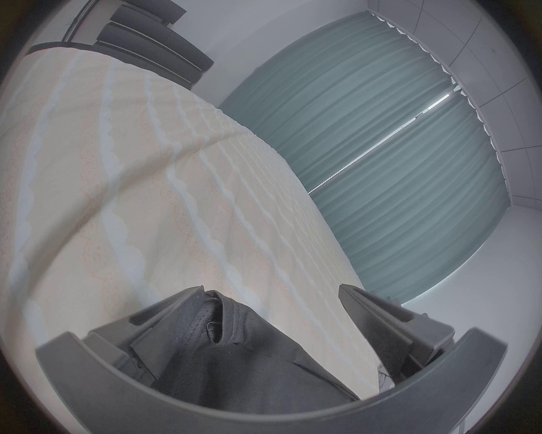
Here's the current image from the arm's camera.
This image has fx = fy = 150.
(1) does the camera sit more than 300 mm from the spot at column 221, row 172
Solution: no
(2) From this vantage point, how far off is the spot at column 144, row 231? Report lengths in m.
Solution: 0.08 m
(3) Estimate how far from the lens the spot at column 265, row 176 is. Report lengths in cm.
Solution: 41 cm
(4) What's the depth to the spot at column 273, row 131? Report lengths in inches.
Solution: 56 in
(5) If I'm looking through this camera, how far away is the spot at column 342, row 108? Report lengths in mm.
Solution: 1132 mm
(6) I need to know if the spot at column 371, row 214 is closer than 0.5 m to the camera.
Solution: no
